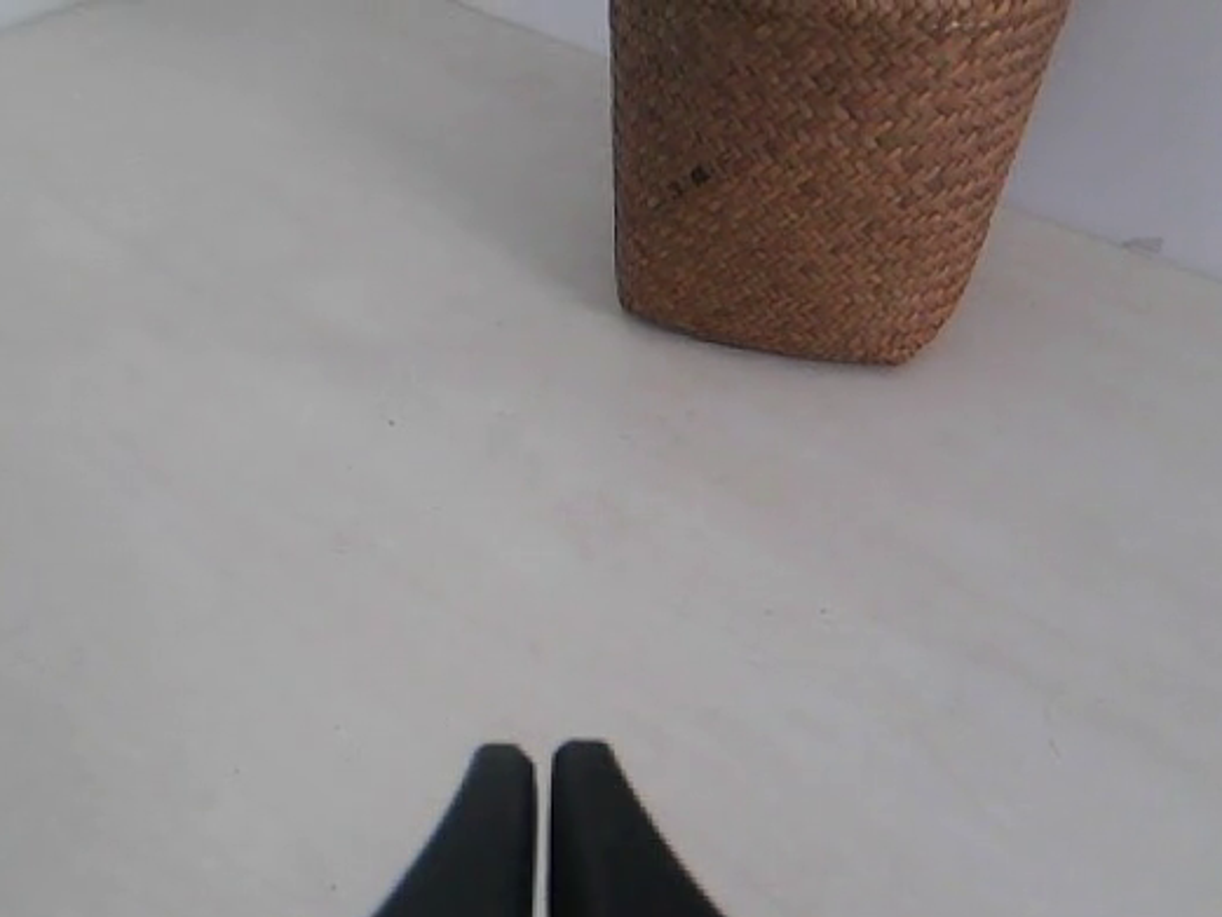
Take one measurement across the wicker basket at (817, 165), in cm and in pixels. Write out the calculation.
Actual size ≈ 17.6 cm
Edge pixels: (615, 182), (1005, 182)
Size in pixels = 1005 - 615 = 390 px
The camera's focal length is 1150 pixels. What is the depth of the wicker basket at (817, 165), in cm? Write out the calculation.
Distance from the camera = focal length × actual size / size in pixels = 1150 × 17.6 / 390 = 51.9 cm
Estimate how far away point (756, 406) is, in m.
0.553
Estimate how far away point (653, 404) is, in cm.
55.6
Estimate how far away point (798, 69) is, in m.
0.459
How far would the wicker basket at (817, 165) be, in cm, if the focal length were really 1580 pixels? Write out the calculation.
Distance from the camera = focal length × actual size / size in pixels = 1580 × 17.6 / 390 = 71.3 cm
